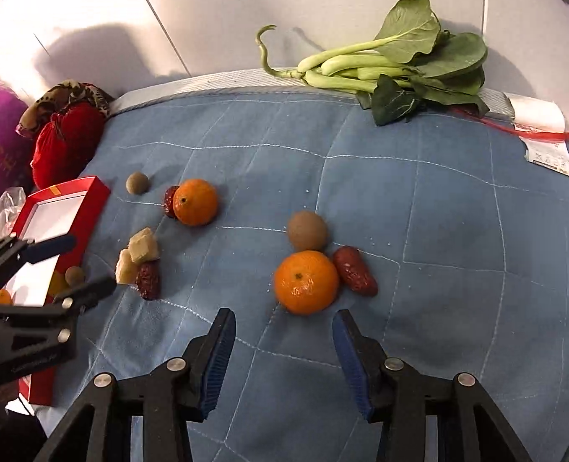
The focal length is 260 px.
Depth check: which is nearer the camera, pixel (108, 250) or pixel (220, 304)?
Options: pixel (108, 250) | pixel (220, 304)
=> pixel (220, 304)
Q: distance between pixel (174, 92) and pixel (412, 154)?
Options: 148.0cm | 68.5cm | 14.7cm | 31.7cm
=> 31.7cm
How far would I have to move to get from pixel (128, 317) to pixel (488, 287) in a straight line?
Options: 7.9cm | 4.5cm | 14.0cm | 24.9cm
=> 24.9cm
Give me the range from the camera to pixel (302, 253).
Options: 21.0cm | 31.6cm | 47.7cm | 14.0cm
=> 14.0cm
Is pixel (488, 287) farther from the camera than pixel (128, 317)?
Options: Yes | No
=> No
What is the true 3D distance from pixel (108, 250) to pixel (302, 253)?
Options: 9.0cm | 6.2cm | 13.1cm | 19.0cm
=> 19.0cm
